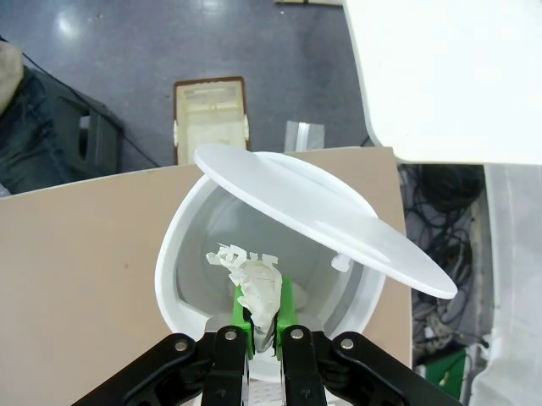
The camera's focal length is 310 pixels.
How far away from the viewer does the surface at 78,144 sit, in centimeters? 80.8 cm
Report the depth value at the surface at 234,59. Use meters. 1.220 m
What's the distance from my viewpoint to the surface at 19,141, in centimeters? 47.9 cm
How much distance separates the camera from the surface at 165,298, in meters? 0.167 m
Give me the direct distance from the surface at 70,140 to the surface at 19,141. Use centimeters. 29.5 cm
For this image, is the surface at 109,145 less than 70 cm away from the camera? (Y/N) N
